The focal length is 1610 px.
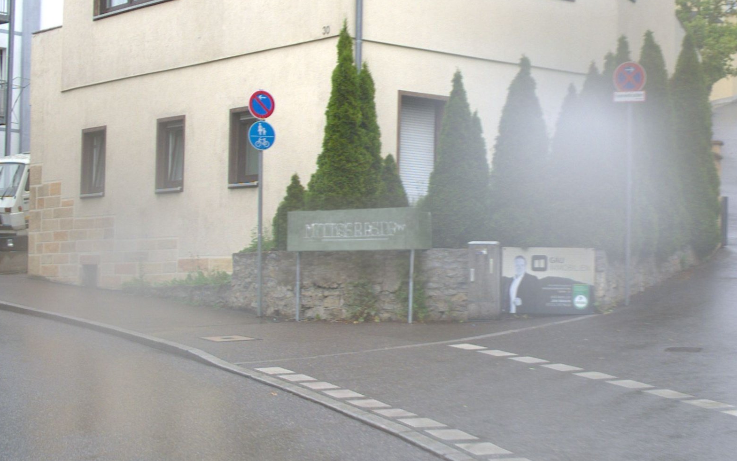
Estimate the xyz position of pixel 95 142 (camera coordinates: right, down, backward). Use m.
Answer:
(-4.99, -1.60, -29.54)

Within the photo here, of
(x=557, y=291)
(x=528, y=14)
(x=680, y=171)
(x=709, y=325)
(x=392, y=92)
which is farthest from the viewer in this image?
(x=528, y=14)

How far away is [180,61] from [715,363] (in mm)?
14002

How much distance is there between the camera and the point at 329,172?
78.0 feet

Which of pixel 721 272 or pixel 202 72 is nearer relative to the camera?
pixel 721 272

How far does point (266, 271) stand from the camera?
76.7 feet

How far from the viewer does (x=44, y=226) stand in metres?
30.9

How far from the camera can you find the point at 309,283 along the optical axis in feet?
72.8

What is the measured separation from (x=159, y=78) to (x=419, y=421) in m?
16.8

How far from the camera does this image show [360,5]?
76.9 ft

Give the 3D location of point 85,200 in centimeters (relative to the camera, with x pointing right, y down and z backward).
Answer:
(-520, -55, -2967)

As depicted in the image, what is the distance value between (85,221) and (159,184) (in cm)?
272

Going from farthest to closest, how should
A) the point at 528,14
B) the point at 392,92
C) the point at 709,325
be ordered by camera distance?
the point at 528,14 → the point at 392,92 → the point at 709,325

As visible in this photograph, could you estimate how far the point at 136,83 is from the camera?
28.4m

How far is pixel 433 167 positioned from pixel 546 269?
182 inches

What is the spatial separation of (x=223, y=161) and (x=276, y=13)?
2.62 meters

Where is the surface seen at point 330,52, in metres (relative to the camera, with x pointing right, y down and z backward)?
(-0.56, -2.60, -23.76)

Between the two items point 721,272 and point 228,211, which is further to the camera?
point 228,211

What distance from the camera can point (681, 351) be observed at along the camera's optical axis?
1680 cm

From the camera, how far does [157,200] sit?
2772cm

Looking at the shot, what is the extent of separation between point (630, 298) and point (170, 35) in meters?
10.5

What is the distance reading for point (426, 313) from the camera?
68.4ft

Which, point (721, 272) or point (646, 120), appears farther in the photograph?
point (721, 272)
